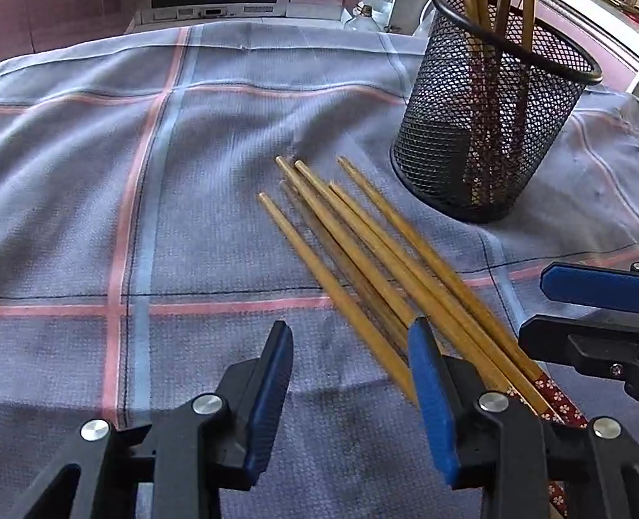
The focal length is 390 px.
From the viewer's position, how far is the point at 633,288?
0.13 metres

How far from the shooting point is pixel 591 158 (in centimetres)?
25.7

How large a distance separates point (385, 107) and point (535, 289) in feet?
0.49

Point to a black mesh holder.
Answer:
[490,108]

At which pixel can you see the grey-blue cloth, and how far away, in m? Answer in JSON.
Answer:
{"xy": [94, 202], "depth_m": 0.162}

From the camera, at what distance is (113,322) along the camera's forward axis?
0.13 meters

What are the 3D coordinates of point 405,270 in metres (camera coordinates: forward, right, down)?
(0.164, 0.037, 0.005)

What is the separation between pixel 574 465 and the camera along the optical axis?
2.32 inches

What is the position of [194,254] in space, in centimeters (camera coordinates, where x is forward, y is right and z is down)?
(15.7, -5.2, -0.2)

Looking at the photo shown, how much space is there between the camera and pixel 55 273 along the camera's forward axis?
139 mm

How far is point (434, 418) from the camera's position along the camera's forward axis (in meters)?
0.08

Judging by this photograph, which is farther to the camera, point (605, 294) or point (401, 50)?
point (401, 50)

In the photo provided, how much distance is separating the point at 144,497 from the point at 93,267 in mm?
94

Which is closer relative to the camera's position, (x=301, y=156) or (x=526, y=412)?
(x=526, y=412)

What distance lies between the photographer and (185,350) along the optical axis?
13.4 centimetres

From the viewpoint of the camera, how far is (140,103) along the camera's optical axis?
20.7 cm

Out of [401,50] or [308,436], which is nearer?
[308,436]

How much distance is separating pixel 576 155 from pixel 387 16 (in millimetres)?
1674

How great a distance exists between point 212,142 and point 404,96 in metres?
0.14
